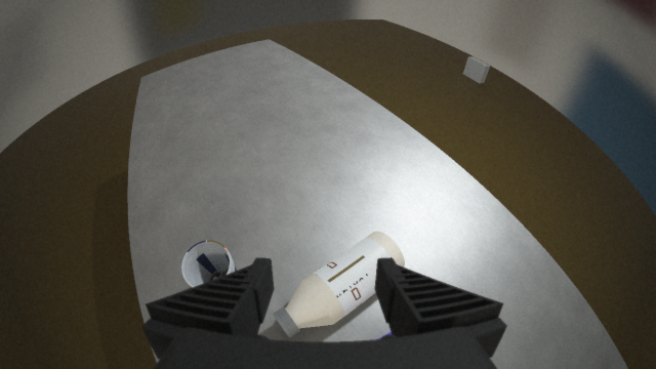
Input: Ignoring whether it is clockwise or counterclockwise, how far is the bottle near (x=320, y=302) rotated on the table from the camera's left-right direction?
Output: approx. 37°
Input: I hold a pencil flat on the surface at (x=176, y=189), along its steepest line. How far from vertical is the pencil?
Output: approx. 90°
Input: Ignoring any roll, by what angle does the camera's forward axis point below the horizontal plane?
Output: approx. 48°
